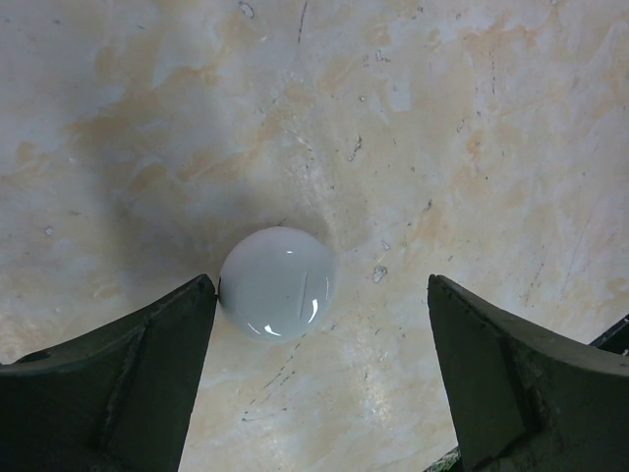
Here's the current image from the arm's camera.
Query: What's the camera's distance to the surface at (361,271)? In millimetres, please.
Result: about 191 millimetres
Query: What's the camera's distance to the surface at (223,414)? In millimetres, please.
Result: about 180 millimetres
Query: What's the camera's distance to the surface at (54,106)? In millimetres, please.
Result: about 120 millimetres
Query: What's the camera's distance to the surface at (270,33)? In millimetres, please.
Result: about 142 millimetres
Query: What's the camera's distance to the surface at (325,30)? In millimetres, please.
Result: about 151 millimetres
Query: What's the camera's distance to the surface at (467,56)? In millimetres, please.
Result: about 183 millimetres
